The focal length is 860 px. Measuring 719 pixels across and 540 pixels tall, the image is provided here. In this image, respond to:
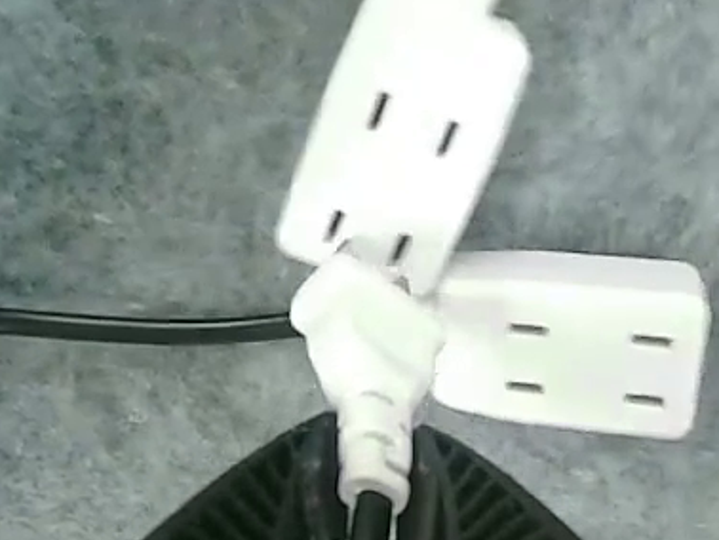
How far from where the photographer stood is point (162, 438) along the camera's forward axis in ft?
0.65

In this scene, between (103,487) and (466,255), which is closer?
(466,255)

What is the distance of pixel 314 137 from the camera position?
0.14m

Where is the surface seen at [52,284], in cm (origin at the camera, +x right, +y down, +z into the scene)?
(-6.3, 0.3, 18.2)

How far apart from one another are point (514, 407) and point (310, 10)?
0.264ft

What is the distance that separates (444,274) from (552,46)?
0.04 m

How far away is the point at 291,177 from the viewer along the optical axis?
0.546 feet

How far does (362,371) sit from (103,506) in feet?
0.35

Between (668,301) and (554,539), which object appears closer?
(554,539)

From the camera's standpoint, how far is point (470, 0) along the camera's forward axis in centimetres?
13.7

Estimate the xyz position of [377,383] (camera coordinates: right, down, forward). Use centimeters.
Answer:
(0.3, 1.7, 12.9)

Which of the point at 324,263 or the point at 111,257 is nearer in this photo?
the point at 324,263

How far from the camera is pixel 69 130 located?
0.17 metres

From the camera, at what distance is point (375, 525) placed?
115mm

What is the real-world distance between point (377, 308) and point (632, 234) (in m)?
0.06

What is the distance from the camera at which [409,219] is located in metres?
0.15

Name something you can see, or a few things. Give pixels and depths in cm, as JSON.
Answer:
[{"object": "corded outlet block", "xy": [404, 122], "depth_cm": 14.0}]

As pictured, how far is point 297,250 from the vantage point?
151 millimetres
